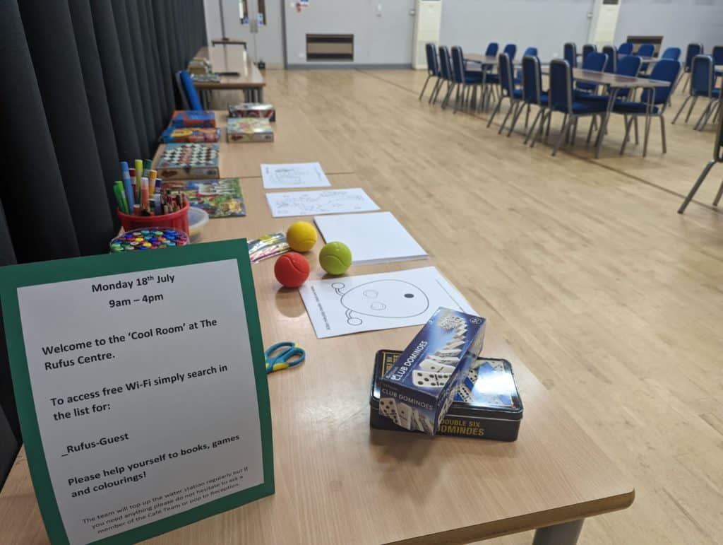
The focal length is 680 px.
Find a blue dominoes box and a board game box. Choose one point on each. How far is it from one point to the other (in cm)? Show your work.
Blue dominoes box: at (431, 370), depth ≈ 85.0 cm
Board game box: at (466, 406), depth ≈ 87.4 cm
Difference in the image plane ≈ 7.0 cm
Depth difference = 87.4 − 85.0 = 2.4 cm
Total distance = √(difference in the image plane² + depth difference²) = √(7.0² + 2.4²) = 7.4 cm
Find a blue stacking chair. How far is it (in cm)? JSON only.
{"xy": [651, 102], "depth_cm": 456.9}
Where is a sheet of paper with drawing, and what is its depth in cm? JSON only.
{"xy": [378, 300], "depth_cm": 116.1}
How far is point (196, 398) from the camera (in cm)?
72.2
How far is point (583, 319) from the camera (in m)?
2.288
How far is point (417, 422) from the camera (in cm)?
85.6
